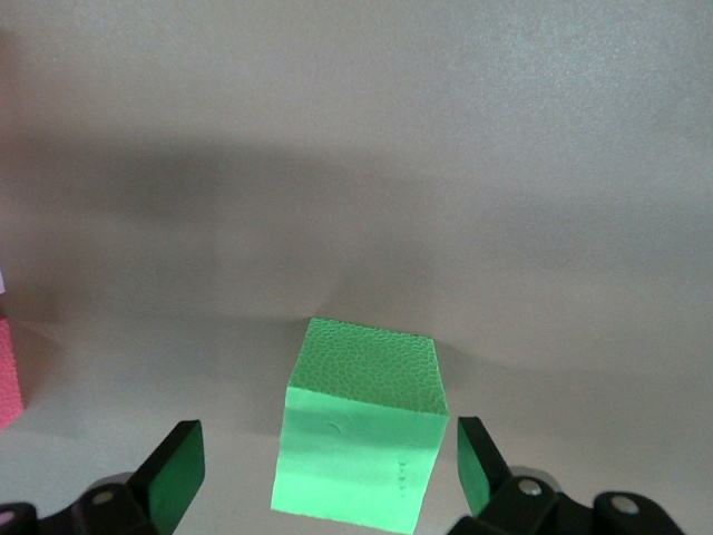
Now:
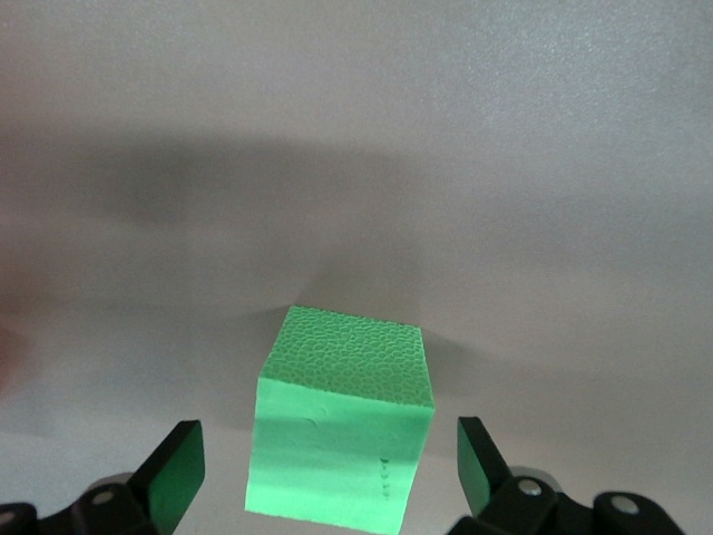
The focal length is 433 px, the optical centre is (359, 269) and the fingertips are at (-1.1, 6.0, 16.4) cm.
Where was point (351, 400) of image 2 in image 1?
[372, 407]
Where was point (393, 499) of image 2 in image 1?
[409, 500]
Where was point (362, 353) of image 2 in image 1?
[380, 364]
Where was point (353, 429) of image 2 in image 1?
[373, 434]
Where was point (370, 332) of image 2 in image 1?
[386, 343]
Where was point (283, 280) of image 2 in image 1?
[304, 293]
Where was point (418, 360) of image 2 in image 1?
[432, 370]
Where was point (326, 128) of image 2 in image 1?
[338, 137]
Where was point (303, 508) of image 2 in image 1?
[325, 508]
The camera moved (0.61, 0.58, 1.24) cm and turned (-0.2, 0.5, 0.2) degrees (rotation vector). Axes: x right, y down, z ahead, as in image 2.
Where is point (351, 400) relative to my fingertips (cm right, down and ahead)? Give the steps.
Same point in image 1: (372, 407)
Lens distortion: small
Without the rotation = (372, 407) rotated by (0.2, -0.5, -0.2) degrees = (369, 405)
Shift in x = 369 - 351 = 18 px
Pixels from centre = 369 - 359 = 10 px
Depth = (focal length * move right - pixels from centre * move ahead) / shift = (433 * 0.61 - 10 * 1.24) / 18 = (264.13 - 12.4) / 18 = 251.73 / 18 = 14.0 cm
Right of the camera = (x - centre x) * depth / focal length = (351 - 359) * 14.0 / 433 = -0.3 cm
Down from the camera = (y - centre y) * depth / focal length = (400 - 269) * 14.0 / 433 = 4.2 cm
From the fingertips = (right, down, depth) - fingertips = (-0.3, 4.2, 14.0) - (-1.1, 6.0, 16.4) = (0.8, -1.8, -2.4) cm
Would closing now pinch that exact spot? no
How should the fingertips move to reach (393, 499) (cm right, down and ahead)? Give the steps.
Same point in image 1: (409, 500)
Lens distortion: small
Without the rotation = (409, 500) rotated by (0.2, -0.5, -0.2) degrees = (406, 498)
Shift in x = 406 - 393 = 13 px
Pixels from centre = 406 - 359 = 47 px
Depth = (focal length * move right - pixels from centre * move ahead) / shift = (433 * 0.61 - 47 * 1.24) / 13 = (264.13 - 58.28) / 13 = 205.85 / 13 = 15.8 cm
Right of the camera = (x - centre x) * depth / focal length = (393 - 359) * 15.8 / 433 = 1.2 cm
Down from the camera = (y - centre y) * depth / focal length = (499 - 269) * 15.8 / 433 = 8.4 cm
From the fingertips = (right, down, depth) - fingertips = (1.2, 8.4, 15.8) - (-1.1, 6.0, 16.4) = (2.3, 2.4, -0.6) cm
Would closing now pinch that exact spot? no
